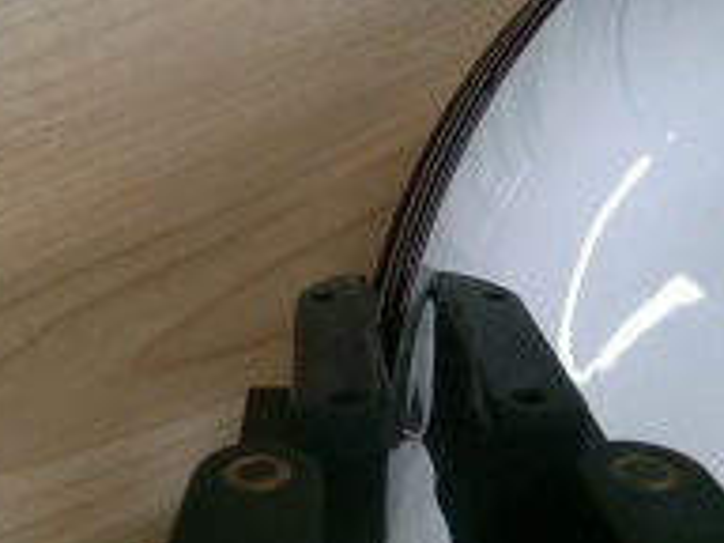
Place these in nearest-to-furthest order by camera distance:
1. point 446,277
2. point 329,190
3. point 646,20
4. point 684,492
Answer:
point 684,492 → point 446,277 → point 646,20 → point 329,190

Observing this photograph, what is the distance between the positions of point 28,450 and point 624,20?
0.112 metres

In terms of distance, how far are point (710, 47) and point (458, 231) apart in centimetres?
5.5

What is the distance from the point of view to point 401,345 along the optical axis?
0.098m

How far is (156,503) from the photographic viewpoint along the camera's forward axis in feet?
0.444

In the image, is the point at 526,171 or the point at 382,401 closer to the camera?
the point at 382,401

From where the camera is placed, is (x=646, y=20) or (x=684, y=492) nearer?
(x=684, y=492)

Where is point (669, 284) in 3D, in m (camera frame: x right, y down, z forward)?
(0.055, 0.003, 0.151)

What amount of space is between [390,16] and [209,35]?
3.3 centimetres

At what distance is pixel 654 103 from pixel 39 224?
10.2cm

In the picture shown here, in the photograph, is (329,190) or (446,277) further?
(329,190)

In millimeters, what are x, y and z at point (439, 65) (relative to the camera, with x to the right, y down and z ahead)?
(14, -38, 153)

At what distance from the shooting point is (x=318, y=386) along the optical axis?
8.0 cm

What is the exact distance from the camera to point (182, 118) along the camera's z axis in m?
0.138

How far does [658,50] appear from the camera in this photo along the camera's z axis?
0.129m

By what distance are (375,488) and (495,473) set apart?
11mm

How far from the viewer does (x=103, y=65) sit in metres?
0.134

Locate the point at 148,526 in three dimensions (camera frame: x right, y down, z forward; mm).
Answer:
(-36, 43, 135)

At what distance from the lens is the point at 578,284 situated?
0.142 m

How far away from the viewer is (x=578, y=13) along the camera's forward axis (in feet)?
0.366

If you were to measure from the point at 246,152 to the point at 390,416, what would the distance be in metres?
0.071

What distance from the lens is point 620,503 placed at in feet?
0.221

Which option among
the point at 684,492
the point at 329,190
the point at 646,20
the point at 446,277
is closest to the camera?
the point at 684,492
